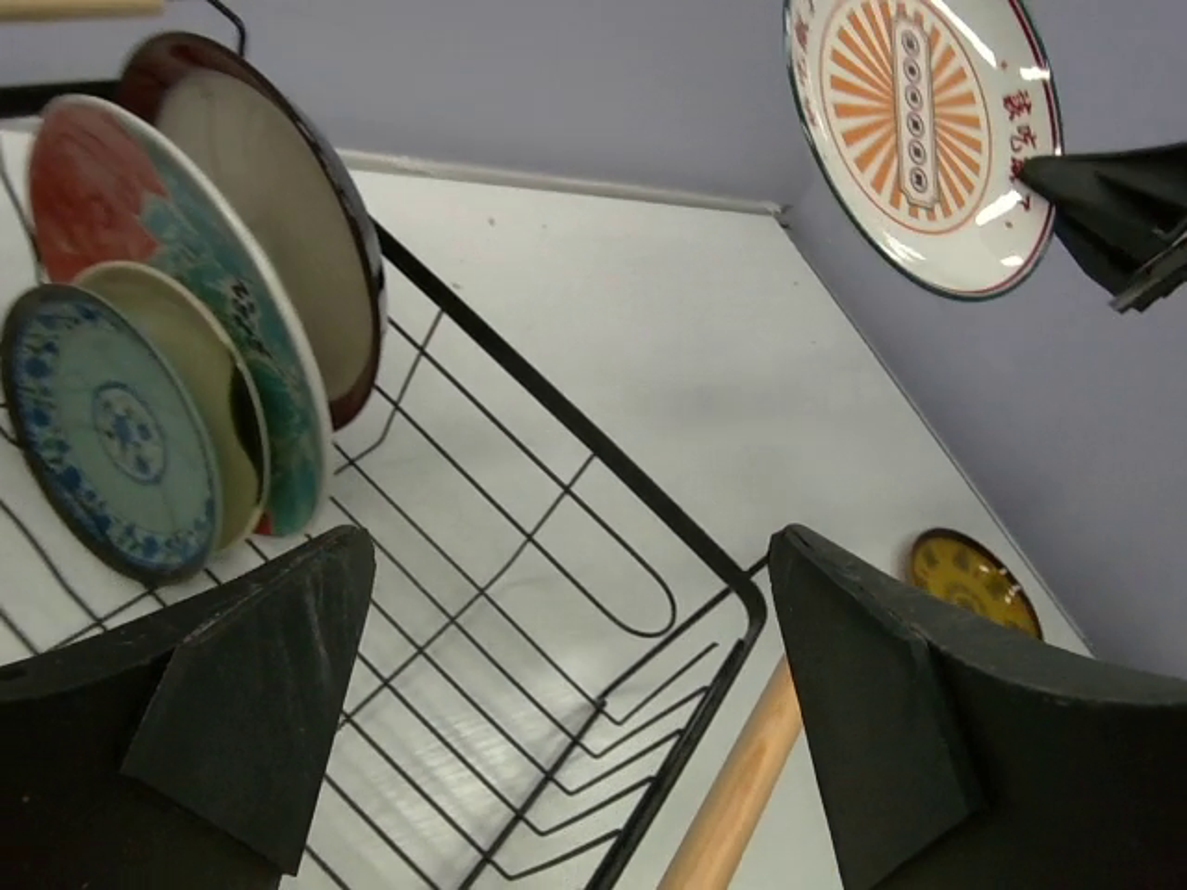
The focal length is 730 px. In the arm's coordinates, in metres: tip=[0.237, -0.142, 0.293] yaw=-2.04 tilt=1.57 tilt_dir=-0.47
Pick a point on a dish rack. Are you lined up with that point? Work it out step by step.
Dish rack: pixel (562, 631)
Spot straight below the gripper: (345, 824)
Gap right in the image ≈ 0.111 m
Gap up in the image ≈ 0.126 m
Image right, in the arm's axes = (cos(yaw), sin(yaw)) = (cos(-2.04), sin(-2.04)) = (-0.452, -0.892)
Image up, in the arm's axes = (-sin(yaw), cos(yaw)) = (0.892, -0.452)
Move = gap right × image right + gap up × image up = 0.111 × (-0.452, -0.892) + 0.126 × (0.892, -0.452) = (0.062, -0.156) m
Target = tip + move = (0.237, -0.142) + (0.062, -0.156) = (0.299, -0.298) m
Length of the move = √(0.062² + (-0.156)²) = 0.168 m
Lined up (within 0.02 m)? 0.168 ≥ 0.02, so no
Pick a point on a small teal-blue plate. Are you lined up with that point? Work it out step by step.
Small teal-blue plate: pixel (114, 440)
Spot straight below the gripper: (345, 824)
Gap right in the image ≈ -0.152 m
Gap up in the image ≈ 0.148 m
Image right, in the arm's axes = (cos(yaw), sin(yaw)) = (cos(-2.04), sin(-2.04)) = (-0.452, -0.892)
Image up, in the arm's axes = (-sin(yaw), cos(yaw)) = (0.892, -0.452)
Move = gap right × image right + gap up × image up = -0.152 × (-0.452, -0.892) + 0.148 × (0.892, -0.452) = (0.201, 0.069) m
Target = tip + move = (0.237, -0.142) + (0.201, 0.069) = (0.438, -0.073) m
Length of the move = √(0.201² + 0.069²) = 0.213 m
Lined up (within 0.02 m)? 0.213 ≥ 0.02, so no
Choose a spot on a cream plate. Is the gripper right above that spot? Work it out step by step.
Cream plate: pixel (924, 97)
Spot straight below the gripper: (345, 824)
Gap right in the image ≈ 0.159 m
Gap up in the image ≈ 0.267 m
Image right, in the arm's axes = (cos(yaw), sin(yaw)) = (cos(-2.04), sin(-2.04)) = (-0.452, -0.892)
Image up, in the arm's axes = (-sin(yaw), cos(yaw)) = (0.892, -0.452)
Move = gap right × image right + gap up × image up = 0.159 × (-0.452, -0.892) + 0.267 × (0.892, -0.452) = (0.166, -0.263) m
Target = tip + move = (0.237, -0.142) + (0.166, -0.263) = (0.403, -0.405) m
Length of the move = √(0.166² + (-0.263)²) = 0.311 m
Lined up (within 0.02 m)? 0.311 ≥ 0.02, so no
